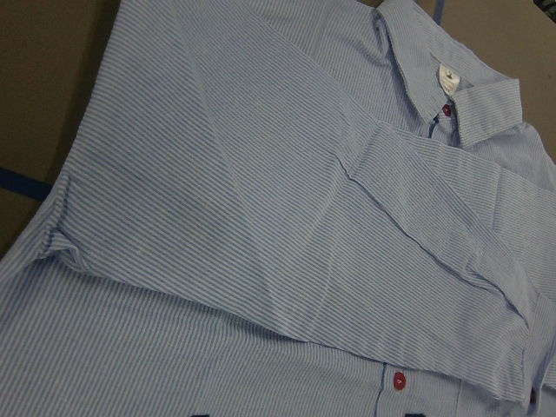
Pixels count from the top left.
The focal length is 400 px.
Prompt: How far off is the surface at column 350, row 173 from the surface at column 208, row 62?
[A] 13 cm
[B] 1 cm
[C] 6 cm
[D] 3 cm
Response: A

Prompt: What distance is the surface at column 487, row 206 from the camera at?
[A] 38 cm
[B] 23 cm
Response: A

Prompt: Estimate how far from the lens the surface at column 464, row 188 is.
[A] 156 cm
[B] 18 cm
[C] 37 cm
[D] 76 cm
Response: C

Prompt: At what distance from the camera does the surface at column 208, row 62 appear?
[A] 27 cm
[B] 57 cm
Response: A

Prompt: How far apart, point to point, are the surface at column 338, row 190 and the surface at column 423, row 359?
[A] 15 cm
[B] 22 cm
[C] 31 cm
Response: A

Prompt: Depth reading at the surface at column 423, row 359?
[A] 32 cm
[B] 21 cm
Response: A

